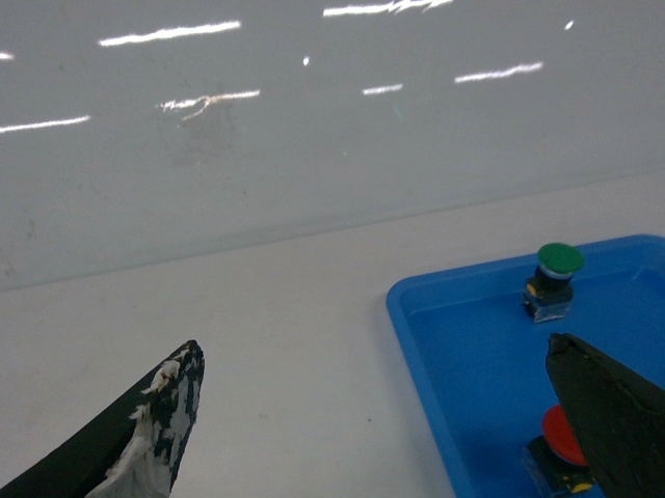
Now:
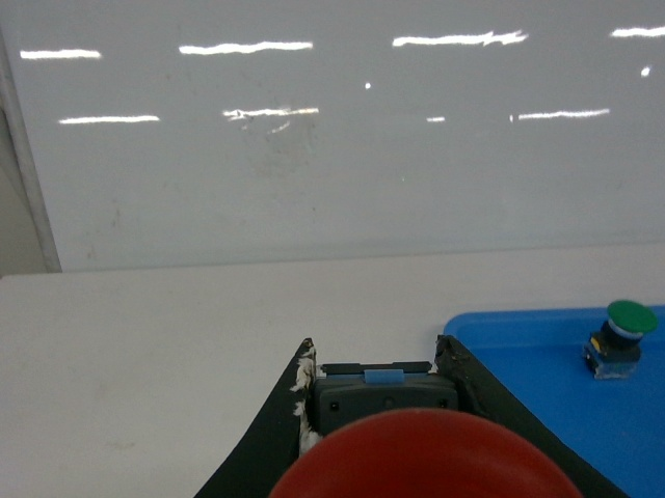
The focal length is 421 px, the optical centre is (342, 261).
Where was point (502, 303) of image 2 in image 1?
[443, 263]
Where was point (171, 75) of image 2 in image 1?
[67, 67]
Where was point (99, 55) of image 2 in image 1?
out of view
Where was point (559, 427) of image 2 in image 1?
[505, 374]
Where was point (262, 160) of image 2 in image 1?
[182, 149]
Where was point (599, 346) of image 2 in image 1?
[535, 291]
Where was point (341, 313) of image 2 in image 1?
[285, 296]
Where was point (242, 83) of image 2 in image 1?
[147, 69]
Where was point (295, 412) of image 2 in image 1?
on the gripper
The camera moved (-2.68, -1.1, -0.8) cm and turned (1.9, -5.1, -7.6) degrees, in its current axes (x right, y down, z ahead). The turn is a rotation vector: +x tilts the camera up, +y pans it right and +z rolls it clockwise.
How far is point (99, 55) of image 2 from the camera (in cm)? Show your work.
Same point in image 1: out of view, so can't triangulate
Depth by eye ≈ 47.5 cm
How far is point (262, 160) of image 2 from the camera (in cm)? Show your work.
Same point in image 1: (182, 149)
Lens distortion: small
Corrected for the turn = (182, 149) rotated by (-1.9, 5.1, 7.6) degrees = (239, 150)
Shift in x = 239 − 262 = -23 px
Pixels from centre = 239 − 342 = -103 px
Depth = (focal length × move right − pixels from centre × move ahead) ÷ shift = (421 × (-2.68) − (-103) × (-0.8)) ÷ (-23) = (-1128.28 − 82.4) ÷ (-23) = -1210.68 ÷ (-23) = 52.6 cm
